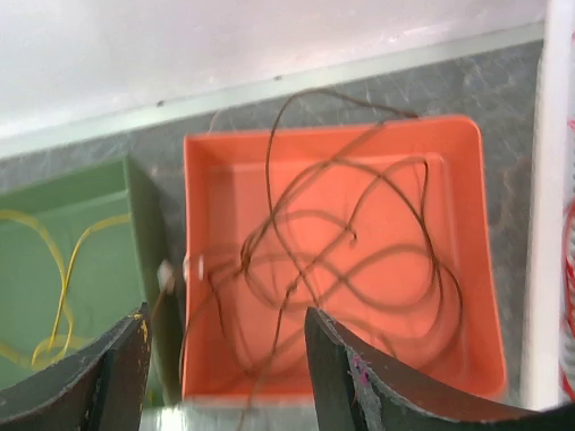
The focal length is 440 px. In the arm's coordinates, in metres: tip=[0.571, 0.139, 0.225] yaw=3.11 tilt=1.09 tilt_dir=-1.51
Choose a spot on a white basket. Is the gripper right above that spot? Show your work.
White basket: pixel (557, 185)
Going straight down, the gripper lands at: (275, 338)
Offset right in the image ≈ 0.159 m
Offset up in the image ≈ 0.074 m
Image right, in the arm's axes = (cos(yaw), sin(yaw)) = (cos(3.11), sin(3.11)) = (-1.000, 0.032)
Image up, in the arm's axes = (-sin(yaw), cos(yaw)) = (-0.032, -1.000)
Move = offset right × image right + offset up × image up = 0.159 × (-1.000, 0.032) + 0.074 × (-0.032, -1.000) = (-0.161, -0.069) m
Goal = tip + move = (0.571, 0.139) + (-0.161, -0.069) = (0.410, 0.070) m
Distance to move = √((-0.161)² + (-0.069)²) = 0.175 m
Lined up (within 0.02 m)? 0.175 ≥ 0.02, so no
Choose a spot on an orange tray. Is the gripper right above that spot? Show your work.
Orange tray: pixel (225, 162)
Going straight down, the gripper lands at: (275, 338)
Offset right in the image ≈ -0.036 m
Offset up in the image ≈ 0.141 m
Image right, in the arm's axes = (cos(yaw), sin(yaw)) = (cos(3.11), sin(3.11)) = (-1.000, 0.032)
Image up, in the arm's axes = (-sin(yaw), cos(yaw)) = (-0.032, -1.000)
Move = offset right × image right + offset up × image up = -0.036 × (-1.000, 0.032) + 0.141 × (-0.032, -1.000) = (0.031, -0.142) m
Goal = tip + move = (0.571, 0.139) + (0.031, -0.142) = (0.602, -0.003) m
Distance to move = √(0.031² + (-0.142)²) = 0.145 m
Lined up (within 0.02 m)? 0.145 ≥ 0.02, so no
